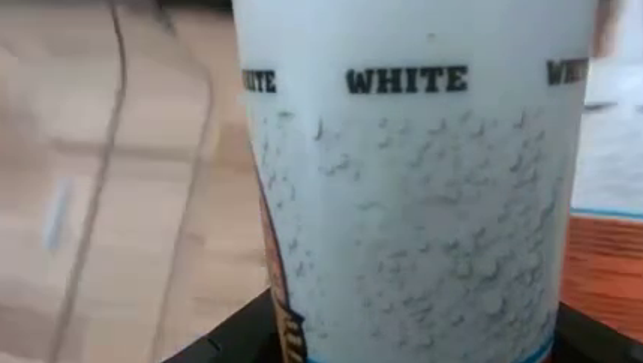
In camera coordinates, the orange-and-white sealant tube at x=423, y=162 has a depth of 56 millimetres.
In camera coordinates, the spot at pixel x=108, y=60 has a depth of 310 millimetres.
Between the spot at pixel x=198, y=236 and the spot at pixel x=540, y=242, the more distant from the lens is the spot at pixel x=198, y=236.
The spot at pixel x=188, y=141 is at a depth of 284 millimetres.
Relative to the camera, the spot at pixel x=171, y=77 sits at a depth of 296 millimetres.
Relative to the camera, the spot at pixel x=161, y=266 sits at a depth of 272 millimetres.
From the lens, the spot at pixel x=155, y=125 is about 291 millimetres away.
